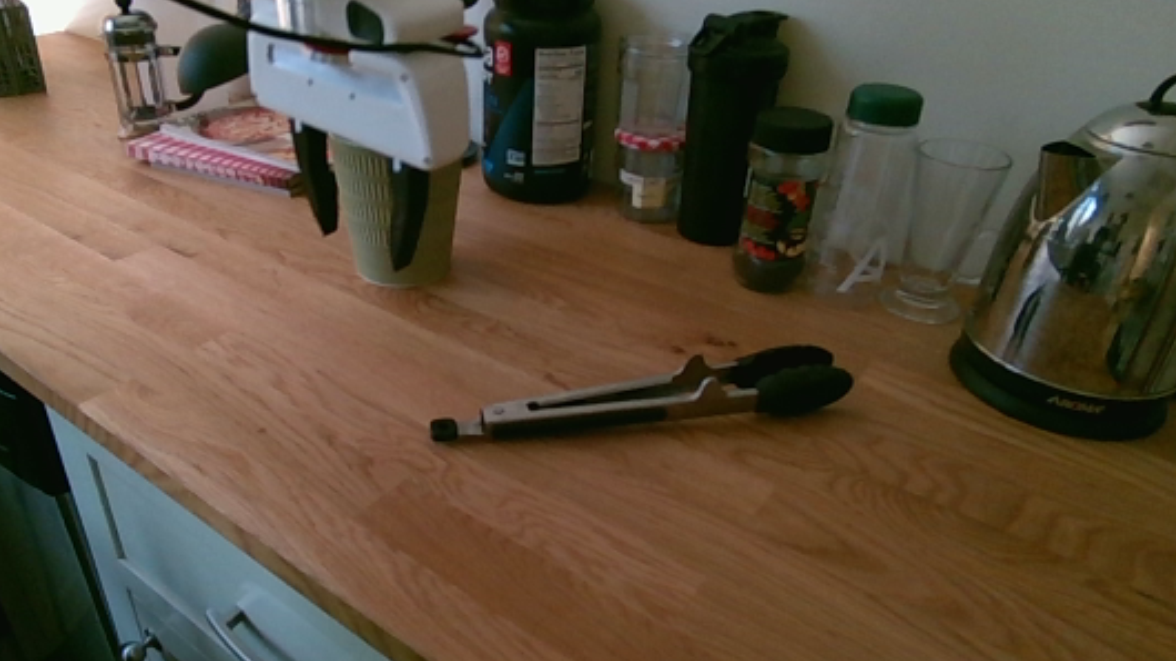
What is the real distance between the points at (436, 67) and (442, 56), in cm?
1.2
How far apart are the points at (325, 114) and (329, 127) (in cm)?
1.0
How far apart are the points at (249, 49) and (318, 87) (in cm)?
7.7
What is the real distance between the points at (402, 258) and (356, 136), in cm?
9.8
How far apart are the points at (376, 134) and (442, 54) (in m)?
0.07
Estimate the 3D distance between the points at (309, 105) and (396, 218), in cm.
10.3
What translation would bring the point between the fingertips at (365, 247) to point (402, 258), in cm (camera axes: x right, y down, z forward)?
3.3, 1.2, -3.5
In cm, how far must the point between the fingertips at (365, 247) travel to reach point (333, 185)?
5.7
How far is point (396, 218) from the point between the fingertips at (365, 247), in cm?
6.9
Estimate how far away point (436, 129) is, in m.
0.56
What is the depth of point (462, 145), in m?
0.58
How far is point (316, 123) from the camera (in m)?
0.64
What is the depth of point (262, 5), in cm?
64.1
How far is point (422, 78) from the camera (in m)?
0.54
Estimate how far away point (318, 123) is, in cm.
63.3
